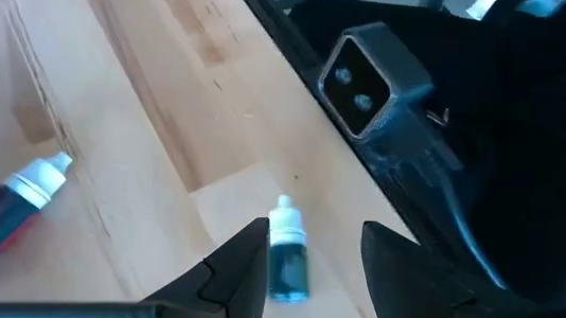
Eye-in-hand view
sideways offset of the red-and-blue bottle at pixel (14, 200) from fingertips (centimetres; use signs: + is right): -12.8
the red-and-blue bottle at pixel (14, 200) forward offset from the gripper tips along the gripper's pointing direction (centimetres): 3.5
